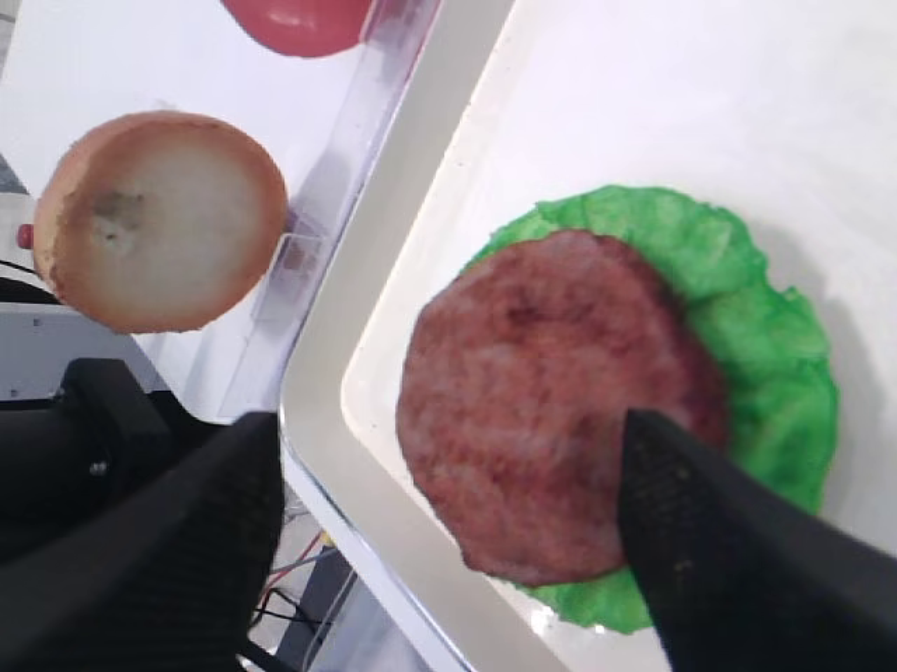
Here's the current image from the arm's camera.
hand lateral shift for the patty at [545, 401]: right by 24mm
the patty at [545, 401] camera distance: 168mm
